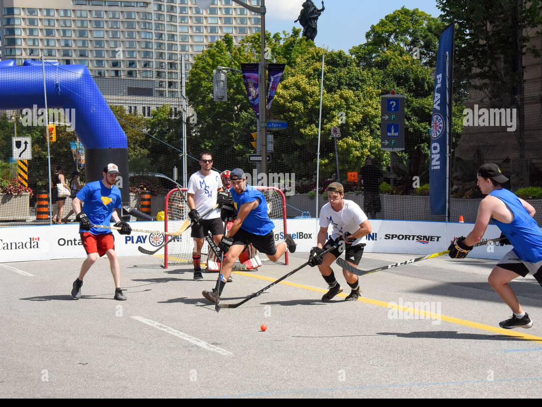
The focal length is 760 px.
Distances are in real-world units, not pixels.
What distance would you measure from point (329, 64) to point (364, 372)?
3569 centimetres

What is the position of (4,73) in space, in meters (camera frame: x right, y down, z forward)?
(-7.88, -3.84, 22.50)

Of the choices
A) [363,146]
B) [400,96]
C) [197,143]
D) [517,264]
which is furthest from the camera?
[197,143]

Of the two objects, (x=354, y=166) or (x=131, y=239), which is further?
(x=354, y=166)

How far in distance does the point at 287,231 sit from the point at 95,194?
8617 millimetres

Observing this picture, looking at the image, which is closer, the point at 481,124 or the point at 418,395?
the point at 418,395

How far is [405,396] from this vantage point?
5.87 m

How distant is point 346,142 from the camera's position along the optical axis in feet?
117

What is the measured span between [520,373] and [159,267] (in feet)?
33.3

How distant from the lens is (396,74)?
43921 mm

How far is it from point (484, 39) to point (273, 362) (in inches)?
929

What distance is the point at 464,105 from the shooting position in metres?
32.4

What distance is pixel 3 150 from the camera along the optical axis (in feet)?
223

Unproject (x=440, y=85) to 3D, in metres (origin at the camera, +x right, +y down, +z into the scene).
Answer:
(4.69, -3.28, 21.10)

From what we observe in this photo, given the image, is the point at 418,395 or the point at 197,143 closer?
the point at 418,395

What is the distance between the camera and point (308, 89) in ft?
121

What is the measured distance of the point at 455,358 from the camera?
7225mm

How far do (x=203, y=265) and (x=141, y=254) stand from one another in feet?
10.8

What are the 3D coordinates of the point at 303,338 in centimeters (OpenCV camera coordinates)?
(36, 148, 833)

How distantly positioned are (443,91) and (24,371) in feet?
53.6

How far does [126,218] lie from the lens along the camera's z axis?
2205 cm

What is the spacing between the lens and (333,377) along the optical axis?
21.5 ft
